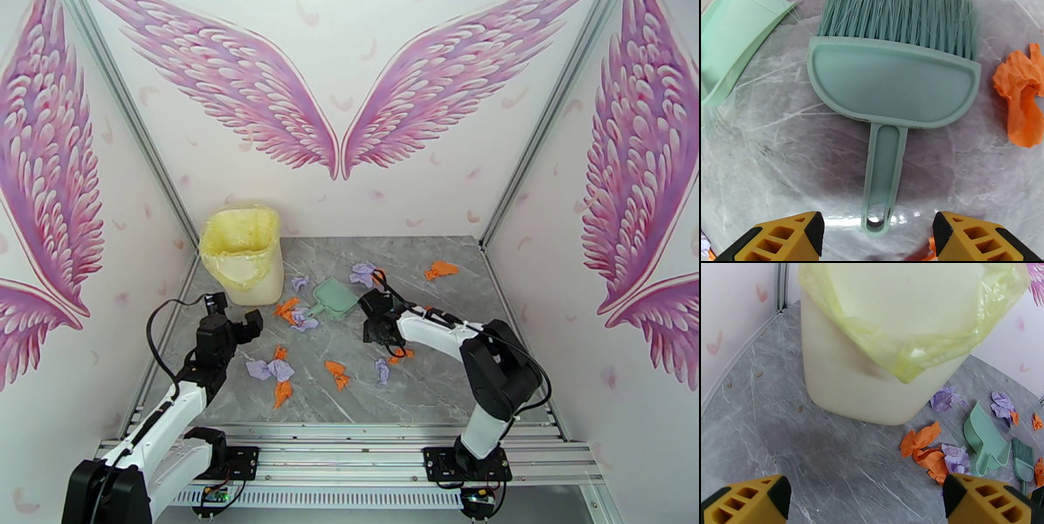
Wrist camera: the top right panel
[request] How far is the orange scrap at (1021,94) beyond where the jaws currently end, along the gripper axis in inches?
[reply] Roughly 2.1 inches ahead of the tips.
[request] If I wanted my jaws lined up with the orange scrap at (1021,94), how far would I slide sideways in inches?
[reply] Just about 4.6 inches right.
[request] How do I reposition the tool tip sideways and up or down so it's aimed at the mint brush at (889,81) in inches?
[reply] Adjust 0.2 inches right and 2.4 inches up.
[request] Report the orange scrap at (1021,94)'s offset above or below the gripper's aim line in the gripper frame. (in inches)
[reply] 2.4 inches up.
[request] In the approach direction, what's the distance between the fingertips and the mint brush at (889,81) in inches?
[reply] About 2.3 inches.
